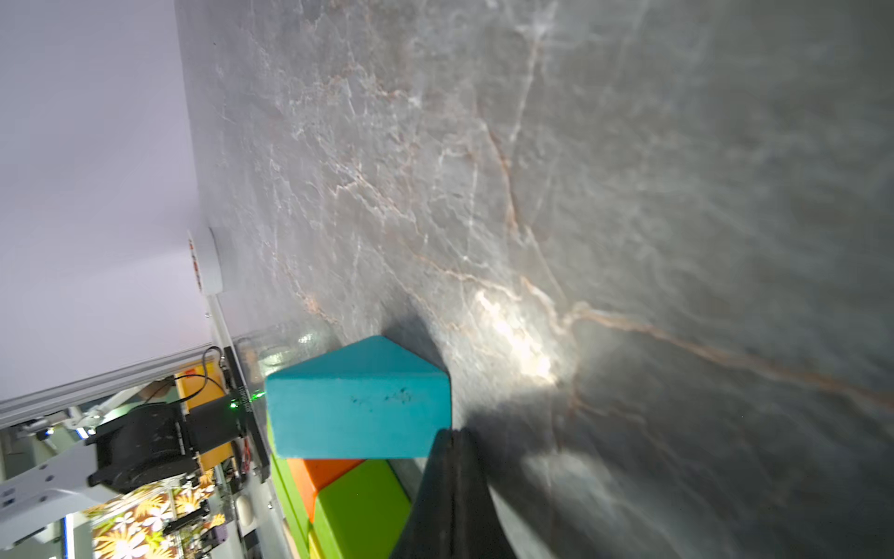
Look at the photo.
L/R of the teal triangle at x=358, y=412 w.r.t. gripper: Left.
